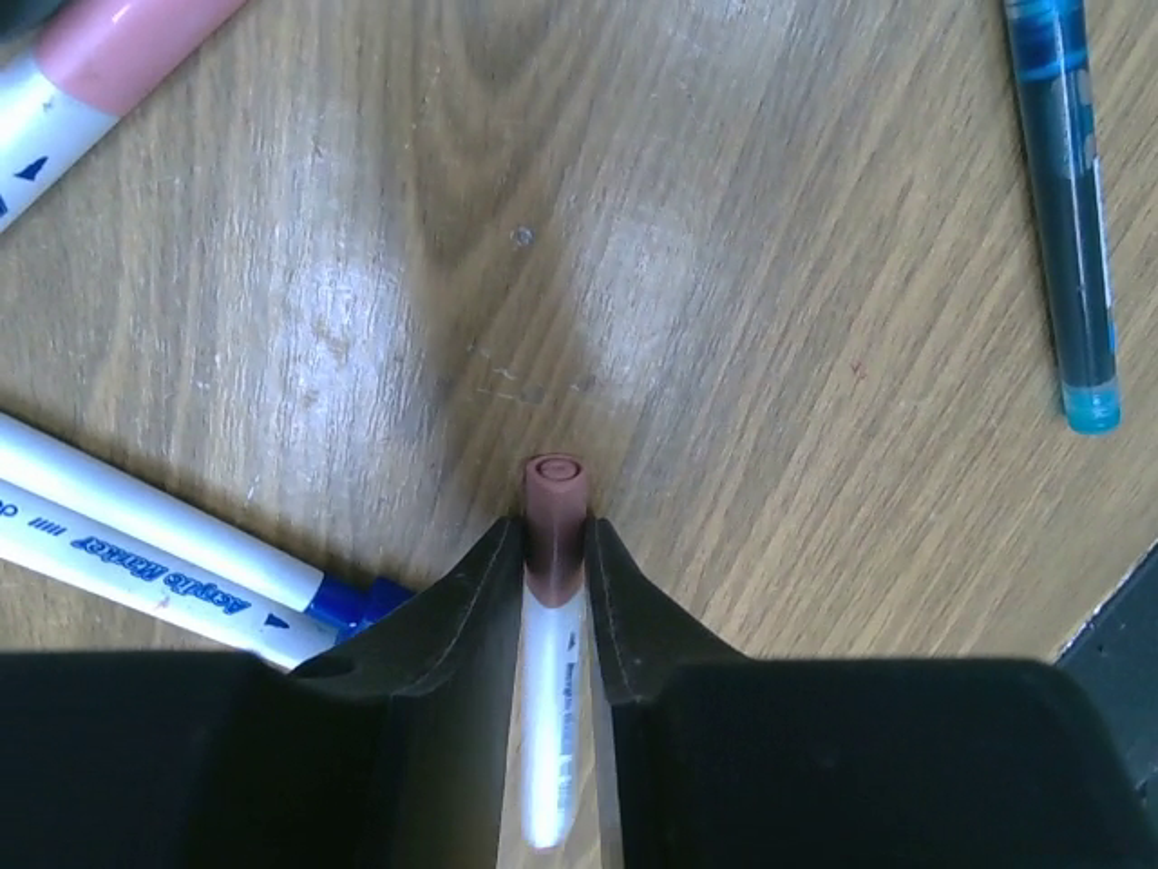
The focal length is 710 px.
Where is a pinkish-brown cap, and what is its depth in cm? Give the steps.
Position in the image: (556, 478)
Endpoints: (556, 455), (556, 605)
Size in the image = 605 - 455 = 150 px
Real size ≈ 3.2 cm
Depth = focal length × real size / size in the image = 710 × 3.2 / 150 = 15.1 cm
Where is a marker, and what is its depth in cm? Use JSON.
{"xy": [1063, 167], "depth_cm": 11.9}
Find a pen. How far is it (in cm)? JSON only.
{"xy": [552, 596], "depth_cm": 14.8}
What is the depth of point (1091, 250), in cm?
12.5
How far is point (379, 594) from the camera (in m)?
0.151
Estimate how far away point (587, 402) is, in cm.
13.9
